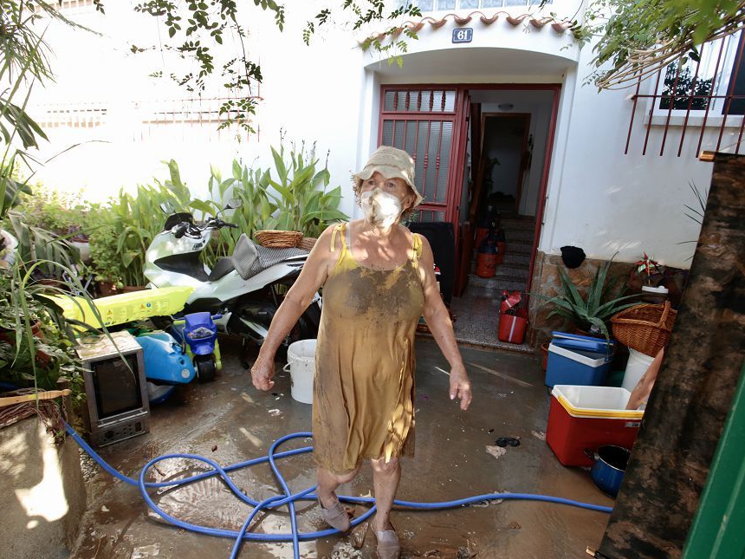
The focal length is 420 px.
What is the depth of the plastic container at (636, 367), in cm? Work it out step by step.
Edges: (643, 353), (627, 391)
True size ≈ 34.7 cm
Apparent size = √((643 − 627)² + (391 − 353)²) = 41 px
Distance = focal length × true size ÷ apparent size = 420 × 34.7 ÷ 41 = 355.5 cm
